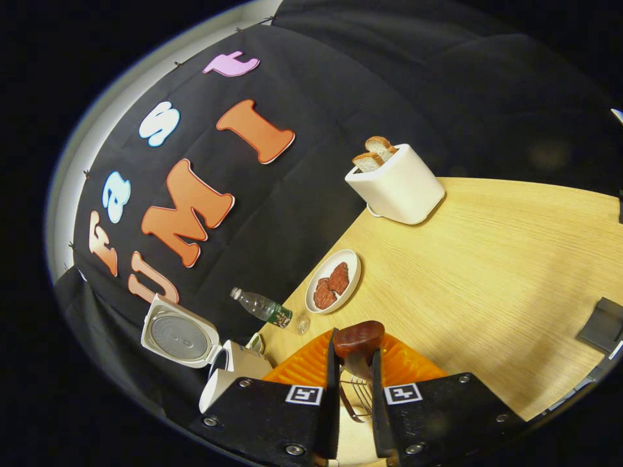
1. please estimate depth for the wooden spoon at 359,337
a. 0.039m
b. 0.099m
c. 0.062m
b. 0.099m
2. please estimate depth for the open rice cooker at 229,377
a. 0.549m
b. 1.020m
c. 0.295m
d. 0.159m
c. 0.295m
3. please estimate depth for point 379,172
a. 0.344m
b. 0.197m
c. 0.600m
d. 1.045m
a. 0.344m
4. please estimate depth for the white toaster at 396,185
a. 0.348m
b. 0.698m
a. 0.348m
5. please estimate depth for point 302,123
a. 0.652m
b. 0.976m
a. 0.652m
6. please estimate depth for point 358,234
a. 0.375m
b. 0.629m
b. 0.629m
